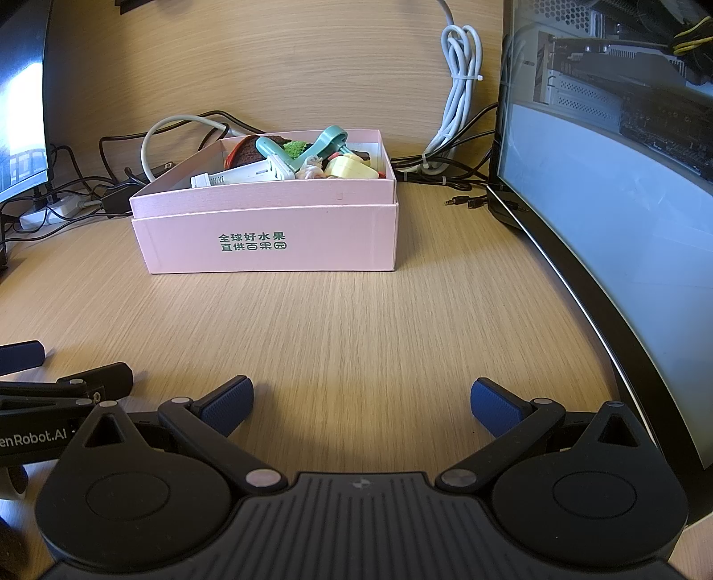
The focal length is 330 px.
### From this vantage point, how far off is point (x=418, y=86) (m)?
0.360

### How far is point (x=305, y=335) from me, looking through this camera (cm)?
20.2

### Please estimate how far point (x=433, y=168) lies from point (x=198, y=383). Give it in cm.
37.4

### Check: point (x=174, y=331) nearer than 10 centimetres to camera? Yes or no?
no

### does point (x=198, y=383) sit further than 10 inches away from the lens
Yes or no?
no

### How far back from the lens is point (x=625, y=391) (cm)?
13.6

